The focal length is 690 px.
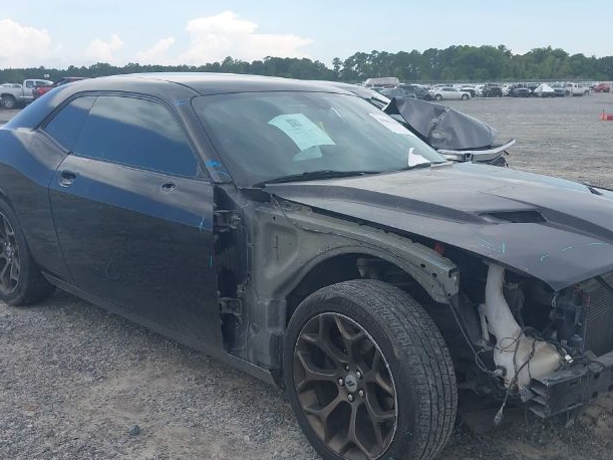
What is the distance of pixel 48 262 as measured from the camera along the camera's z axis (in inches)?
176

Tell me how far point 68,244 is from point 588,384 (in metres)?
3.00

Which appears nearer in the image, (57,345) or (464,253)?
(464,253)

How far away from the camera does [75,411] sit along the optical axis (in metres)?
3.50

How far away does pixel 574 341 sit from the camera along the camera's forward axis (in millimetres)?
2660

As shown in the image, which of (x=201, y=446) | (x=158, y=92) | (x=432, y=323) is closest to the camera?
(x=432, y=323)

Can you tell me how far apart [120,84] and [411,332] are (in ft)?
8.29

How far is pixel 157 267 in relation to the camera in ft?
11.7

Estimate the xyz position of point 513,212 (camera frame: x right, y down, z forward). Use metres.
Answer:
(0.86, -0.07, 2.85)

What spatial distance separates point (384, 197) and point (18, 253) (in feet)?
9.57

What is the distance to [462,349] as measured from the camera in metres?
2.70

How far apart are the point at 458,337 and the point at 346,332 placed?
0.44 meters

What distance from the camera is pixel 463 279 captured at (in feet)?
9.04

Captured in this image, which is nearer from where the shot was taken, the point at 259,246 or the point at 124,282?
the point at 259,246

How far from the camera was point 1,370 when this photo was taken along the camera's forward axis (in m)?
3.99

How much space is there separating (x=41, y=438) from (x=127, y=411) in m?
0.42

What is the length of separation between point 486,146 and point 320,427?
5.31 m

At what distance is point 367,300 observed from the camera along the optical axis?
8.83 ft

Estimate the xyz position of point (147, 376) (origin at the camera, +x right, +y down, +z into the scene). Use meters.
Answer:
(-0.88, 0.81, 3.89)

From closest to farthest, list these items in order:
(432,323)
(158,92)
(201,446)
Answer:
(432,323) → (201,446) → (158,92)

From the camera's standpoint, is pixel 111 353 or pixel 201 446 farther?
pixel 111 353

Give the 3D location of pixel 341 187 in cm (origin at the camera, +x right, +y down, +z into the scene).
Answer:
(16, -19, 313)

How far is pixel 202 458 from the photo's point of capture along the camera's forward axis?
305 centimetres
